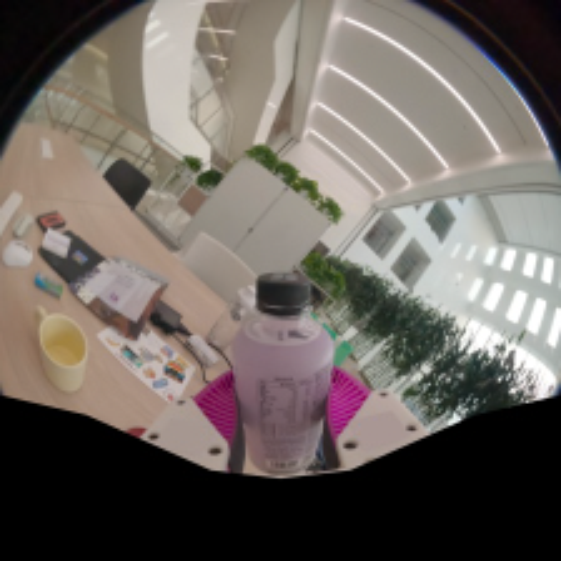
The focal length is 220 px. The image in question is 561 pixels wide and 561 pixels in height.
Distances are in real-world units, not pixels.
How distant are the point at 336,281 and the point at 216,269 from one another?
222.9 centimetres

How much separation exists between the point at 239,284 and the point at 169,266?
1.151ft

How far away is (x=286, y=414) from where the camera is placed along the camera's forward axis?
3.65 inches

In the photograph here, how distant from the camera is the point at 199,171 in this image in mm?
2820

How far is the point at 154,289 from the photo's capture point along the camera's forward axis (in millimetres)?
516

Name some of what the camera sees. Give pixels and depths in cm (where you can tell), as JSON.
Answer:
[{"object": "light wooden worktop", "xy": [199, 314], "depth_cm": 69.9}, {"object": "white cabinet", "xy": [251, 221], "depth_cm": 285.0}, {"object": "dark chair", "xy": [126, 181], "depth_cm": 114.8}, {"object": "clear plastic water bottle", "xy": [281, 376]}, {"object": "dark cap", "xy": [284, 291], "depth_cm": 9.5}, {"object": "yellow cup", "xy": [63, 349]}]

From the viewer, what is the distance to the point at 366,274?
443.8 centimetres

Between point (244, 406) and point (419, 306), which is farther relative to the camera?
point (419, 306)

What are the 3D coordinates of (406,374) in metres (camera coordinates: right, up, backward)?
(1.659, -1.262, -2.349)

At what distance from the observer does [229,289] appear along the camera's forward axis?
102.9 cm

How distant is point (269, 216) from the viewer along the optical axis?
112.03 inches

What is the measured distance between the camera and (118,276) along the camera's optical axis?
466 mm

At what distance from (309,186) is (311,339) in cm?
311.0

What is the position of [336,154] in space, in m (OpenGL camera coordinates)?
(1.966, 4.482, -6.736)

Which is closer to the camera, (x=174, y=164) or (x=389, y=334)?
(x=389, y=334)

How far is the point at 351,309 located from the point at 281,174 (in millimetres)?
2959

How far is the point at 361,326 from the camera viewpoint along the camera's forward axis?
3.737m

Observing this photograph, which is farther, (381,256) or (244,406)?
(381,256)
